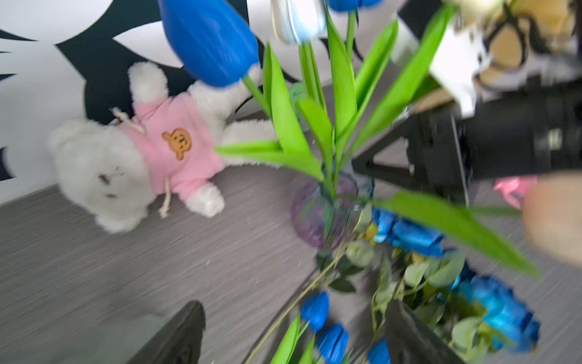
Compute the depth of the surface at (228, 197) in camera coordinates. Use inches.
15 in.
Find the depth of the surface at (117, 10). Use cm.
26 cm.
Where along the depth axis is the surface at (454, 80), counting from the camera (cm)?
16 cm.
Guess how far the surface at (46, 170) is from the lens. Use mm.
355 mm.
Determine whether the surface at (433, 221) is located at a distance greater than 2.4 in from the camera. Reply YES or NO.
YES.
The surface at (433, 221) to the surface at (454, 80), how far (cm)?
9 cm.
